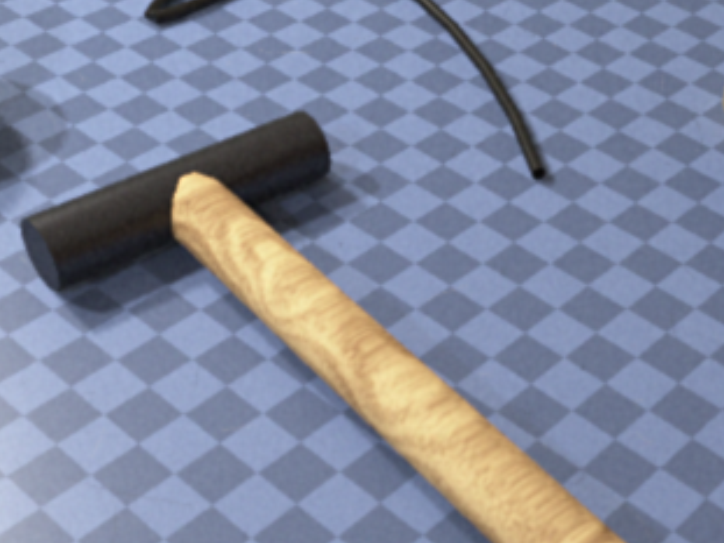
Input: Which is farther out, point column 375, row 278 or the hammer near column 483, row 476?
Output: Probably point column 375, row 278.
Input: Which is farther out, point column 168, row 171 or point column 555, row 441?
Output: Probably point column 168, row 171.
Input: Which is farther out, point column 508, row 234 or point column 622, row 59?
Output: Probably point column 622, row 59.
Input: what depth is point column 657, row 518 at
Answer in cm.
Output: Somewhere near 37.9 cm.
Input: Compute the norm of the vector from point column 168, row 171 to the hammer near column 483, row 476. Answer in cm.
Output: Just about 17.2 cm.
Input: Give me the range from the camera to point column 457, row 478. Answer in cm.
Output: It's about 36.7 cm away.
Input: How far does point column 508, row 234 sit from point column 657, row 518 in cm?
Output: 13.8 cm or so.
